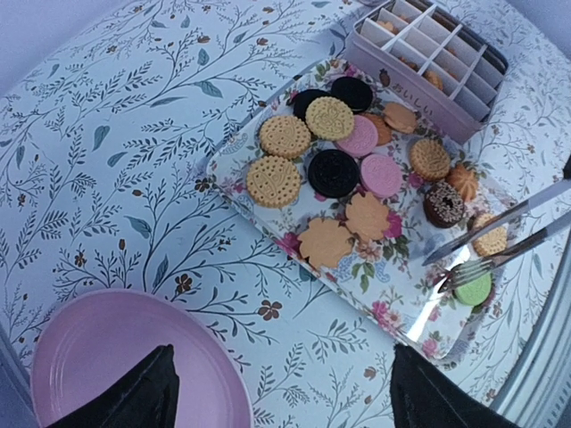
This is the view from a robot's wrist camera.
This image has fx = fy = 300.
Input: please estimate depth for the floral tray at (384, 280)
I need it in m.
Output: 0.254 metres.
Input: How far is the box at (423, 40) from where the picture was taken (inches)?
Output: Somewhere near 12.0 inches.
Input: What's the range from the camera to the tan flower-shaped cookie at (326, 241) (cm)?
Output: Looks like 24.7 centimetres.
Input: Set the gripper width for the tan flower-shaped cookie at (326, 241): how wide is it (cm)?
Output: About 3.6 centimetres.
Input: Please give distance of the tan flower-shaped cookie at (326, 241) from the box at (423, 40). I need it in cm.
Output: About 27.6 centimetres apart.
